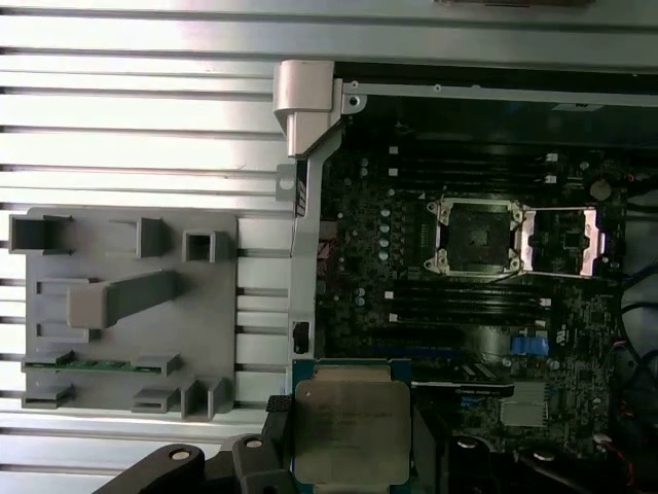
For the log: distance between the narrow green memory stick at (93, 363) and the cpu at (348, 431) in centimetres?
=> 35.8
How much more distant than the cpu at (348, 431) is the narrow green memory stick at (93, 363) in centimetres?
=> 25.8
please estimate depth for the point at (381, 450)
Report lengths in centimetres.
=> 14.8
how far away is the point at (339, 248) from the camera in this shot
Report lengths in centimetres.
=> 39.7
